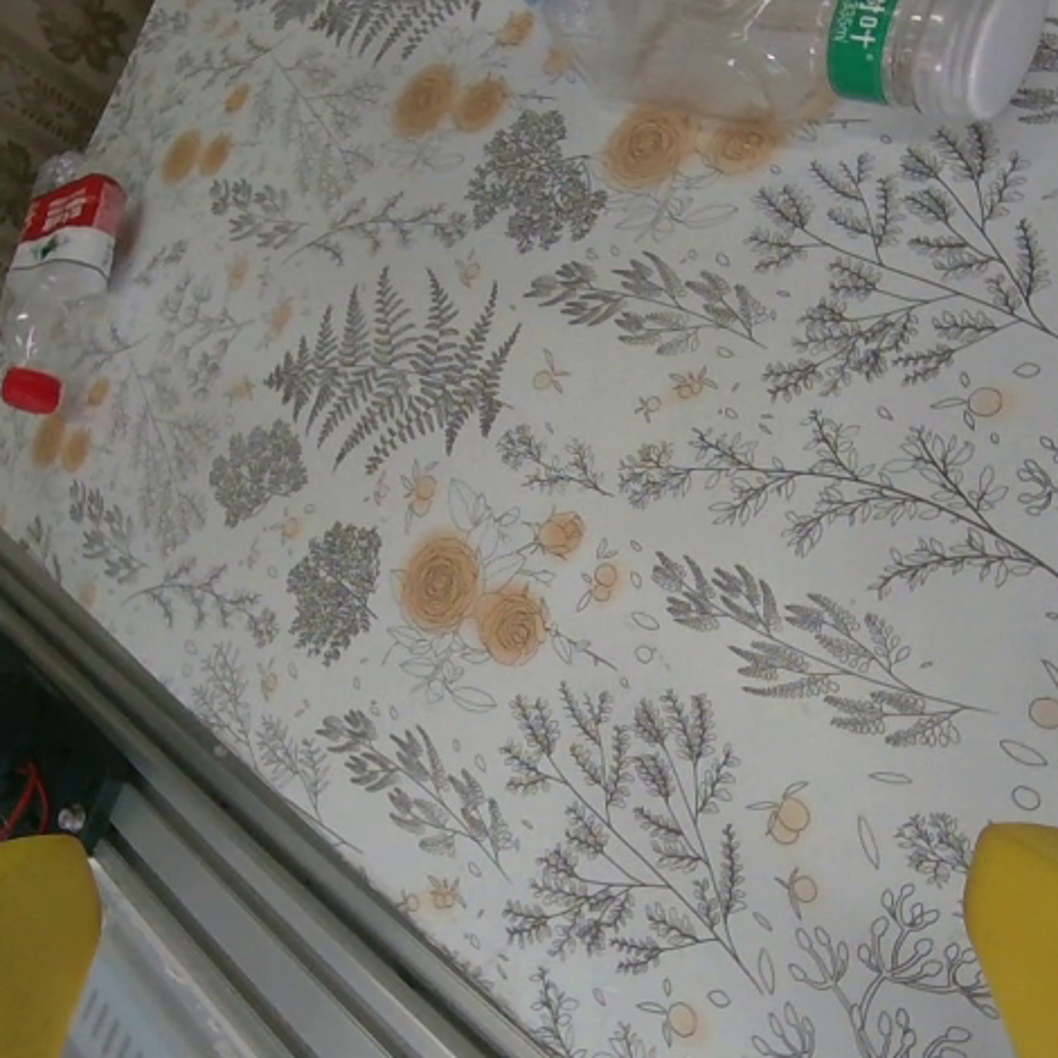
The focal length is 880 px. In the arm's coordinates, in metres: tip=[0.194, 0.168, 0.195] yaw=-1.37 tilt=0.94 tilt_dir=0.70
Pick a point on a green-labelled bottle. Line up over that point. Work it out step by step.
Green-labelled bottle: pixel (809, 57)
Going straight down, the gripper lands at: (901, 860)
Gap right in the image ≈ 0.018 m, ignoring height (the point only appears left of the landing spot because of the viewpoint)
Gap up in the image ≈ 0.236 m
Image right, in the arm's axes = (cos(yaw), sin(yaw)) = (cos(-1.37), sin(-1.37)) = (0.199, -0.980)
Image up, in the arm's axes = (-sin(yaw), cos(yaw)) = (0.980, 0.199)
Move = gap right × image right + gap up × image up = 0.018 × (0.199, -0.980) + 0.236 × (0.980, 0.199) = (0.235, 0.029) m
Target = tip + move = (0.194, 0.168) + (0.235, 0.029) = (0.429, 0.197) m
Length of the move = √(0.235² + 0.029²) = 0.237 m
Lined up before the move (within 0.02 m)? 0.237 ≥ 0.02, so no
